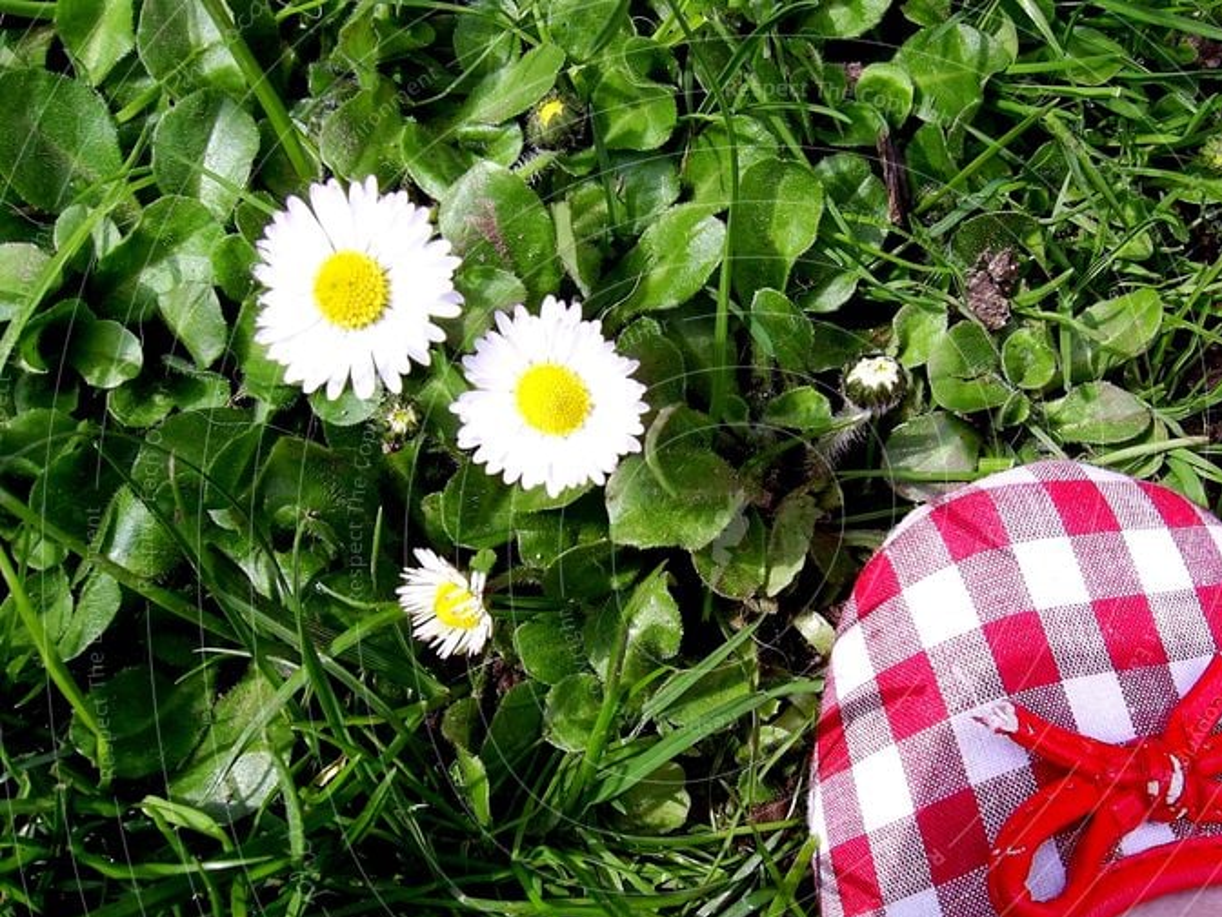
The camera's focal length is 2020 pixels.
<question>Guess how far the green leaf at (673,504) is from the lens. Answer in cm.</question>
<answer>Roughly 24.5 centimetres</answer>
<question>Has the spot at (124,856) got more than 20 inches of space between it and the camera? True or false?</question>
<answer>False</answer>
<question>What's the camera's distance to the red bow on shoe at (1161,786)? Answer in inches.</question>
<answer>Roughly 9.6 inches</answer>
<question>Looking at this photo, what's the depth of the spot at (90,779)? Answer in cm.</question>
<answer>Roughly 25.1 centimetres</answer>
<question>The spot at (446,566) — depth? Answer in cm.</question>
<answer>Roughly 25.0 centimetres</answer>
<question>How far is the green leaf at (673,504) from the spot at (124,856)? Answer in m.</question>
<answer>Roughly 0.081 metres</answer>
